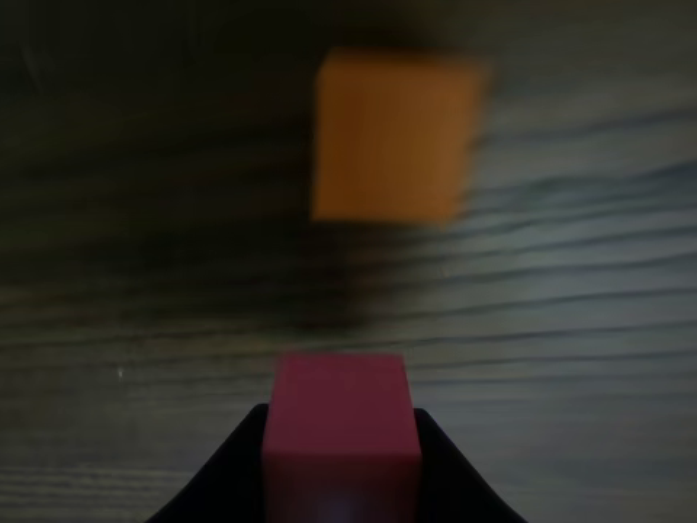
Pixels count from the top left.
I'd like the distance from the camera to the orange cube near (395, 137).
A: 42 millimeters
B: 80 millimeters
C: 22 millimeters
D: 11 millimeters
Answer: B
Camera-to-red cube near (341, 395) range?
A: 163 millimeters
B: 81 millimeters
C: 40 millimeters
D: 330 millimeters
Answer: B
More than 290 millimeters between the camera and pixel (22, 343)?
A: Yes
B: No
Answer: B
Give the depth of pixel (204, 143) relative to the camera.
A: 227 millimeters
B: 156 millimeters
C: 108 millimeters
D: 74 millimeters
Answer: C
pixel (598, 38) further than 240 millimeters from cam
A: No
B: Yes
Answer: A
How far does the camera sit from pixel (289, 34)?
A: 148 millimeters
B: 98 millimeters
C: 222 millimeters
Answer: B
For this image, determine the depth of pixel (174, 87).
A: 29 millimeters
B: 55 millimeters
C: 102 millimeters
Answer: C
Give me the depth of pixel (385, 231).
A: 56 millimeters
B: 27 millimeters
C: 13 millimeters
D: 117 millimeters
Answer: D
